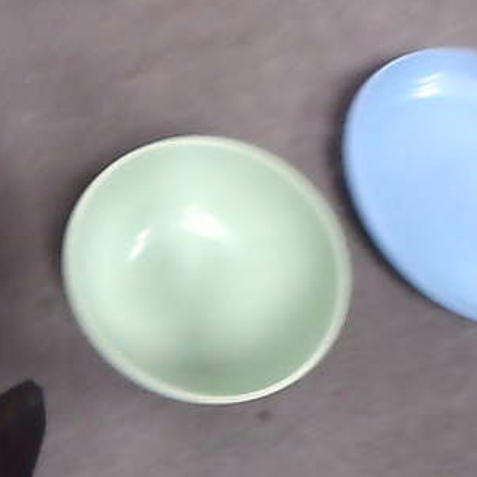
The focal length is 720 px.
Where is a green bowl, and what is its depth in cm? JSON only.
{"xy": [209, 278], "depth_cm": 39.3}
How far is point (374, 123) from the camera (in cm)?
47.1
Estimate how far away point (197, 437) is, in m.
0.37
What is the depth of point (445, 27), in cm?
54.9
